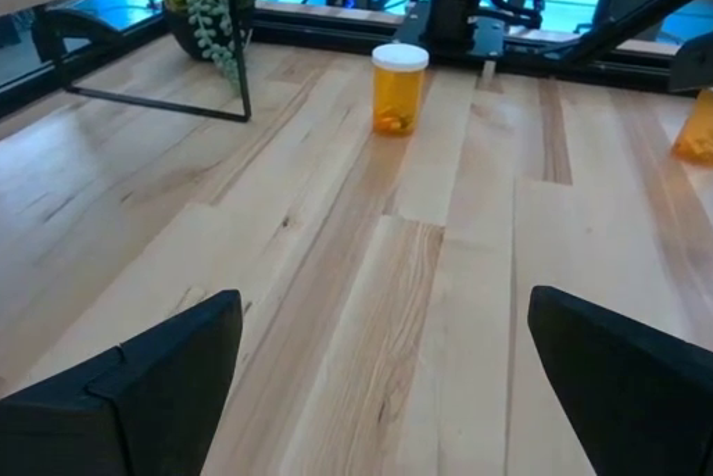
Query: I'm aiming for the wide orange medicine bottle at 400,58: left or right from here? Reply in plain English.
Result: Compared with the jaws, the wide orange medicine bottle at 400,58 is off to the right.
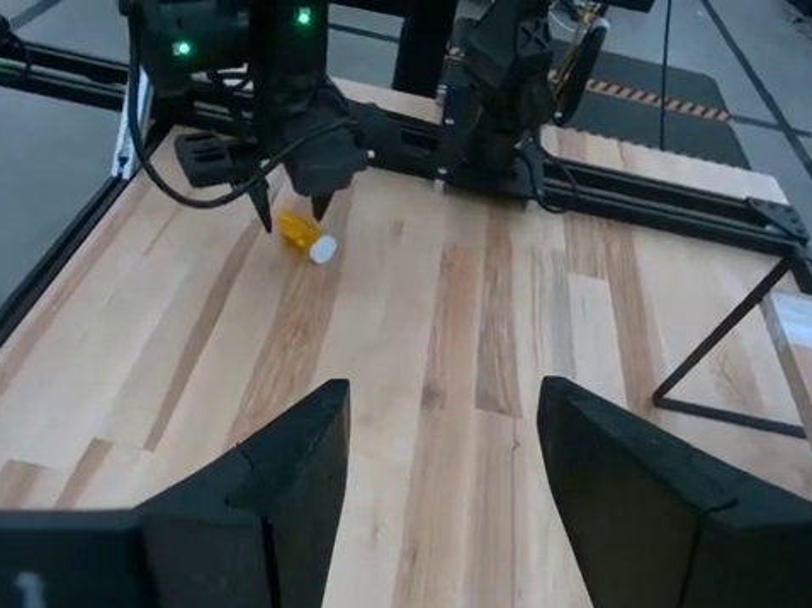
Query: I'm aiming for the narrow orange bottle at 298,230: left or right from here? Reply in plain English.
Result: Compared with the jaws, the narrow orange bottle at 298,230 is off to the left.
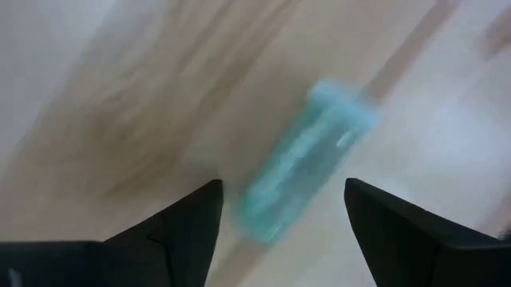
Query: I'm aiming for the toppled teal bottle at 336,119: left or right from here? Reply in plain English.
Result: Compared with the jaws, the toppled teal bottle at 336,119 is off to the right.
